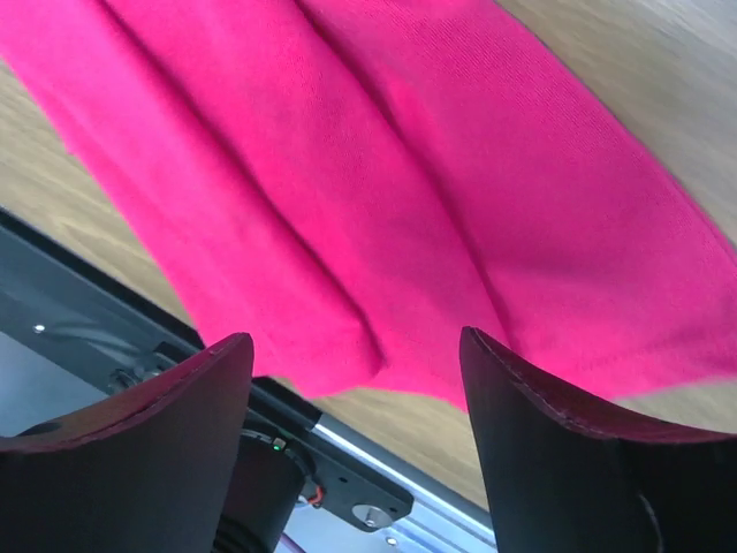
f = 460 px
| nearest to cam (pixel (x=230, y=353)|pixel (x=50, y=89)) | pixel (x=230, y=353) |
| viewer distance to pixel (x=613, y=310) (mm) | 170 |
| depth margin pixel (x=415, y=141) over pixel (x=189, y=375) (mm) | 50 |
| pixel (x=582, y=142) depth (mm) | 137 |
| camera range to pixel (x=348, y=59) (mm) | 146 |
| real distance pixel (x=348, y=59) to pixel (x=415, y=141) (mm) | 34 |
